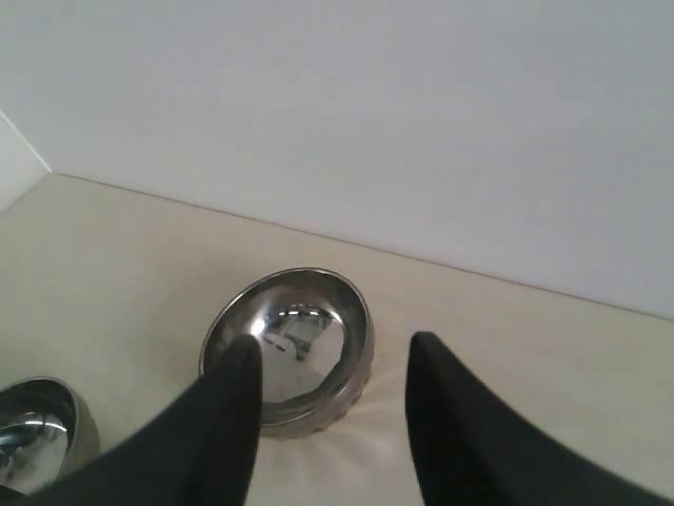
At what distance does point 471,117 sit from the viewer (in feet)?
1.148

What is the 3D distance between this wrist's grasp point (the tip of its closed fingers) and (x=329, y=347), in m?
0.289

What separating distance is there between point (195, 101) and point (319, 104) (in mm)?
153

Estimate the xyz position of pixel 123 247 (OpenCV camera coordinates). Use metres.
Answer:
(-0.272, 0.021, 0.671)

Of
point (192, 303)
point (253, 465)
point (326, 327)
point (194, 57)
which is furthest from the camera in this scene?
point (192, 303)

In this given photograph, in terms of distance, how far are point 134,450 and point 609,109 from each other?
306mm

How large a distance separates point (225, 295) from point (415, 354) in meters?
0.463

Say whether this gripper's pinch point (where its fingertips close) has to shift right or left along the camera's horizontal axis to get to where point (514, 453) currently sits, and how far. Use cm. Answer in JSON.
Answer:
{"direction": "right", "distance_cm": 2.5}

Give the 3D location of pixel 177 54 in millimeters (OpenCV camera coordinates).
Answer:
(-141, -158, 466)

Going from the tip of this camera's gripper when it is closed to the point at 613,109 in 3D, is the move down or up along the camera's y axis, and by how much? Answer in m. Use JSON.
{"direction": "up", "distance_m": 0.101}

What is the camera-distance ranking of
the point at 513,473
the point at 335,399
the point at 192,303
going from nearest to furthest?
the point at 513,473
the point at 335,399
the point at 192,303

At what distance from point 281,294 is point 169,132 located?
10.02 inches

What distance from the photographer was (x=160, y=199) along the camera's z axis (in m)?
0.731

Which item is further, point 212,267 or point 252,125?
point 212,267

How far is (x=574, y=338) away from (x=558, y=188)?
4.79 inches

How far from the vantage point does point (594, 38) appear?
274mm

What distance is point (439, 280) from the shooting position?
47.6 cm

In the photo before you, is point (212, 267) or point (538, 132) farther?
point (212, 267)

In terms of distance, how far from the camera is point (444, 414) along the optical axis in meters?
0.088

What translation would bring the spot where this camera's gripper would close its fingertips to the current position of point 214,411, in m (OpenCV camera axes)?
(-0.019, -0.003, -0.037)

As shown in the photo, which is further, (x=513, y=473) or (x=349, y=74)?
(x=349, y=74)

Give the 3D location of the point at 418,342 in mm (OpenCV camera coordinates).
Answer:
(18, 24, 113)

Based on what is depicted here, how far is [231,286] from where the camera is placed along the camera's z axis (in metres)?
0.557

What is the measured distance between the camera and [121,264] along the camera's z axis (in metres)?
0.646

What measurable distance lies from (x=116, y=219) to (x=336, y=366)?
47.2 cm

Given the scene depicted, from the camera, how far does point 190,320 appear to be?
1.766ft

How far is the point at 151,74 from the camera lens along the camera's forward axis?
509 millimetres
